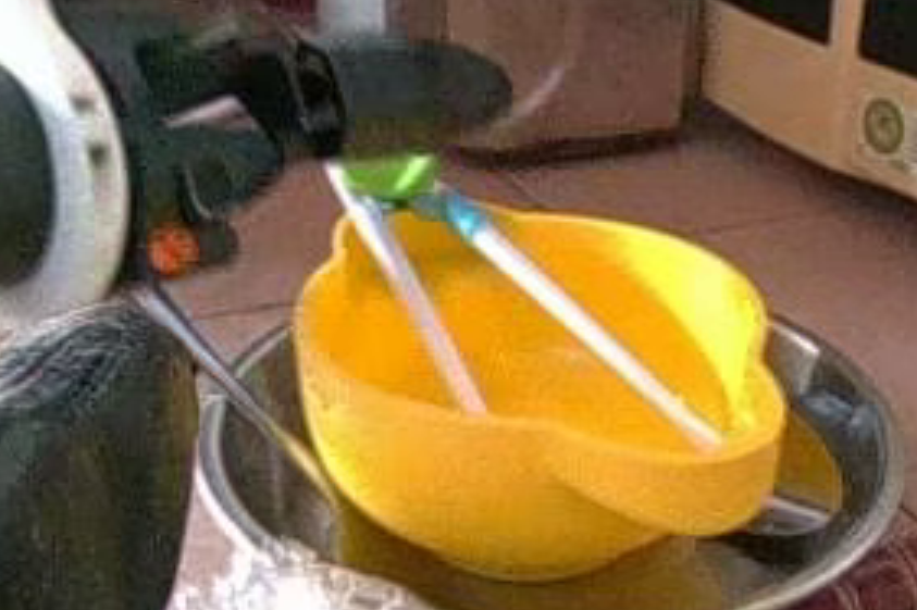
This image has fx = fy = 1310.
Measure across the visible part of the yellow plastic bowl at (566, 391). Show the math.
True span: about 10.3 cm
Edge pixels: (305, 408), (771, 378)
Span in pixels = sqrt((771 - 305)^2 + (408 - 378)^2) = 467 px
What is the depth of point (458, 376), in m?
0.327
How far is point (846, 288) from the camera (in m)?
0.439
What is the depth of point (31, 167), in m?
0.245
